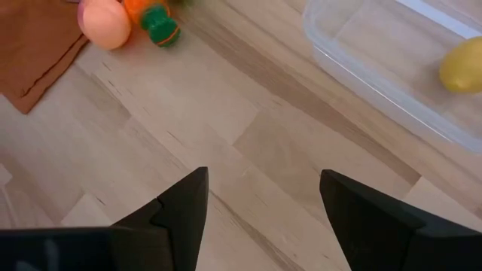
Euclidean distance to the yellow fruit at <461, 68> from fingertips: 20.9 cm.
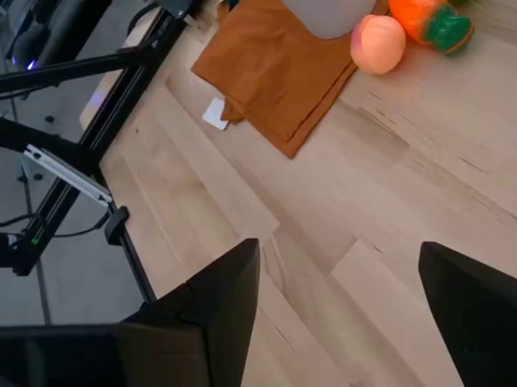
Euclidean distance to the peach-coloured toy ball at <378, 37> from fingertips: 25.8 cm.
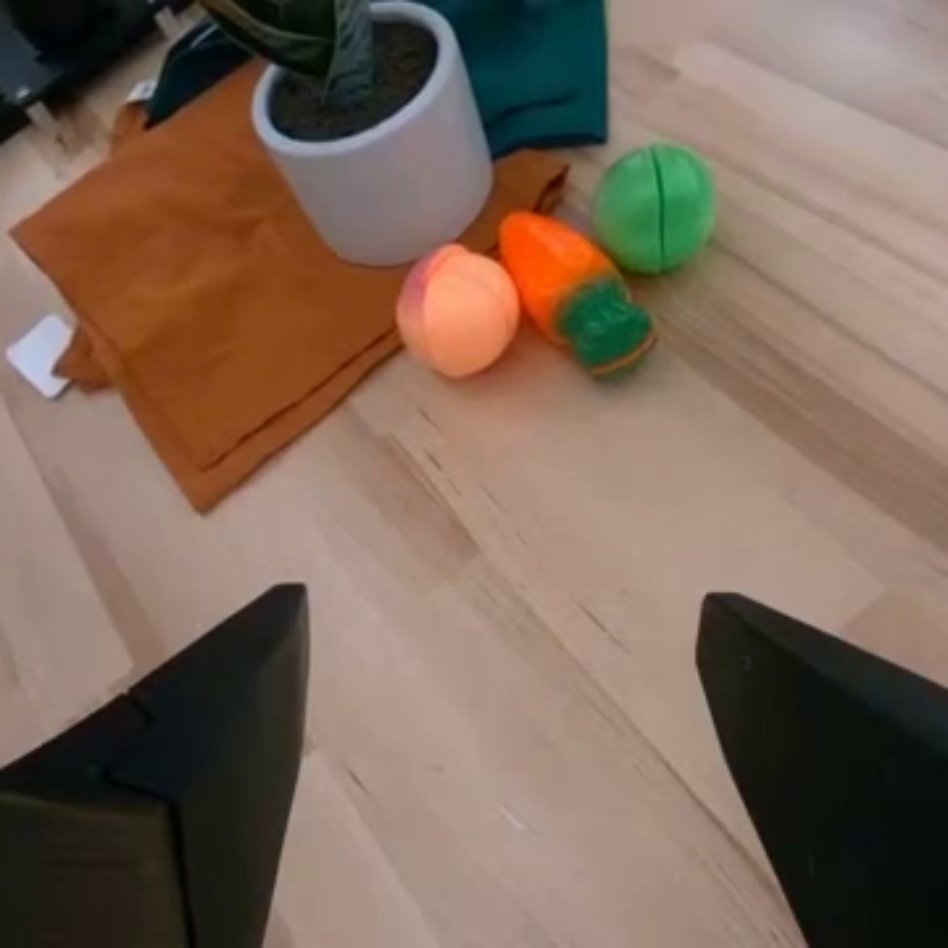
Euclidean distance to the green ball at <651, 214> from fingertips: 27.0 cm.
